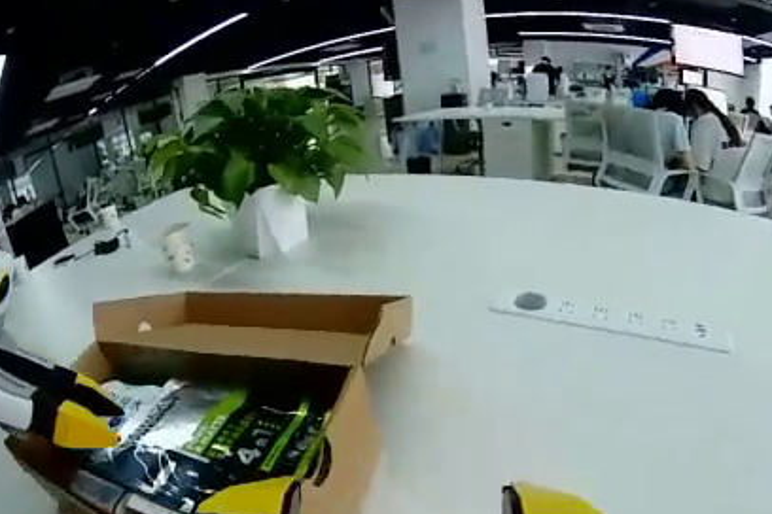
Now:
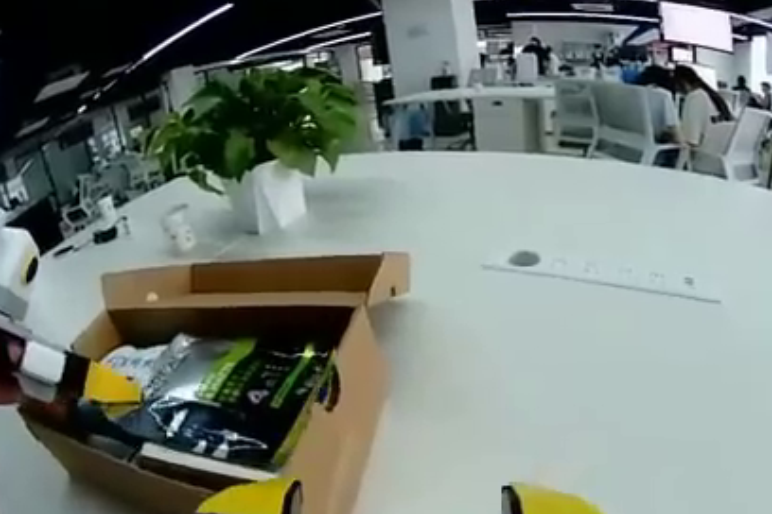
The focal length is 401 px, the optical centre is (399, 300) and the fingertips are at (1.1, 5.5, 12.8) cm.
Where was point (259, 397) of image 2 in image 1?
[249, 458]
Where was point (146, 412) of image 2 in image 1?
[133, 459]
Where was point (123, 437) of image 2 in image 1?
[110, 480]
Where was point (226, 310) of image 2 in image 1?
[217, 357]
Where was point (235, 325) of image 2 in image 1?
[227, 373]
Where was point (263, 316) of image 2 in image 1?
[256, 366]
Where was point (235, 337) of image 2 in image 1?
[227, 385]
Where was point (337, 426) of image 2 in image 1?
[327, 496]
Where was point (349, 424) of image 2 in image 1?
[339, 492]
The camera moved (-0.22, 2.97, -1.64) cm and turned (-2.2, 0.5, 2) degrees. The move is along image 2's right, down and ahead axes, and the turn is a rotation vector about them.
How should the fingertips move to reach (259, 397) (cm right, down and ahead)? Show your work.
In image 1: (249, 458)
Lens distortion: too large to triangulate
Estimated depth ~ 24.3 cm
Right of the camera ~ -9.1 cm
Down from the camera ~ 6.3 cm
From the fingertips = (right, down, depth) - fingertips = (-9.1, 6.3, 24.3) - (1.1, 5.5, 12.8) = (-10.2, 0.8, 11.5) cm
Between the fingers? no
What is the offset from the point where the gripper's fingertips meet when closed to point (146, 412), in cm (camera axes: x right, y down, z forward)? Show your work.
In image 1: (133, 459)
Lens distortion: too large to triangulate
Estimated depth ~ 23.3 cm
Right of the camera ~ -17.8 cm
Down from the camera ~ 7.9 cm
From the fingertips = (right, down, depth) - fingertips = (-17.8, 7.9, 23.3) - (1.1, 5.5, 12.8) = (-18.9, 2.4, 10.5) cm
Between the fingers? no
